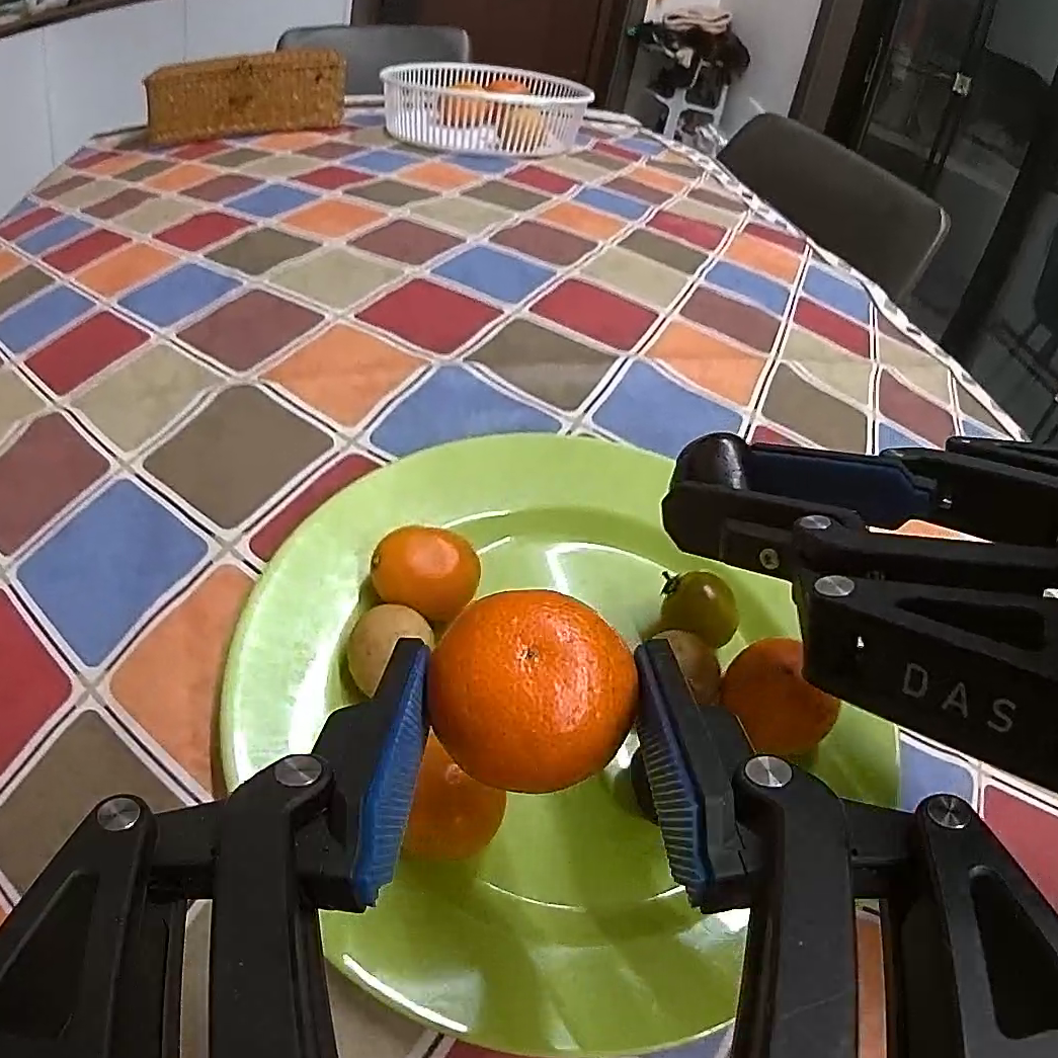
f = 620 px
1. Which object, the white basket or the green plate, has more distance to the camera? Tell me briefly.
Probably the white basket.
2. Does the orange near 530,678 measure less than 3 in from side to side?
Yes
3. What is the distance between the orange near 530,678 and the wicker box near 276,89, measured point to point? Tell me briefly.
Somewhere around 30.4 in.
